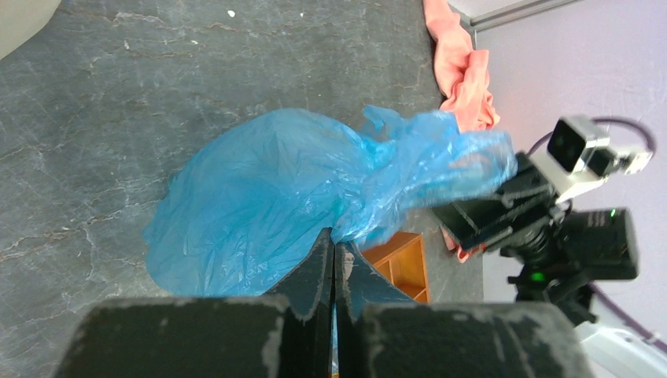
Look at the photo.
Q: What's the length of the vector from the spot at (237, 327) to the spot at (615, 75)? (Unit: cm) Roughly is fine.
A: Estimated: 87 cm.
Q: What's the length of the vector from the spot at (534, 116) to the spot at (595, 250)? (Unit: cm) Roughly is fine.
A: Estimated: 52 cm.
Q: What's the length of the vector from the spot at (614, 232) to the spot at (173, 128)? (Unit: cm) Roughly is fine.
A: Estimated: 42 cm.
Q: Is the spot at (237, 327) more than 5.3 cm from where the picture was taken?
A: No.
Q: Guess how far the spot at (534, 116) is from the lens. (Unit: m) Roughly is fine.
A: Looks like 0.76 m.
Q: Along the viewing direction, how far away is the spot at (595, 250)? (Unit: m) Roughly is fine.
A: Roughly 0.33 m.
